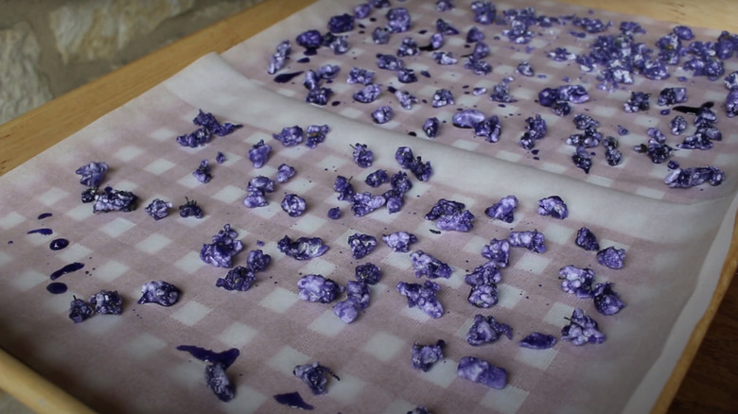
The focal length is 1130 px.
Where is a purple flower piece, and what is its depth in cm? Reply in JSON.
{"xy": [482, 370], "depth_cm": 51.4}
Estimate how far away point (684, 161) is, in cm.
67.2
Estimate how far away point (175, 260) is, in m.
0.60
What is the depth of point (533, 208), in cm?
63.0
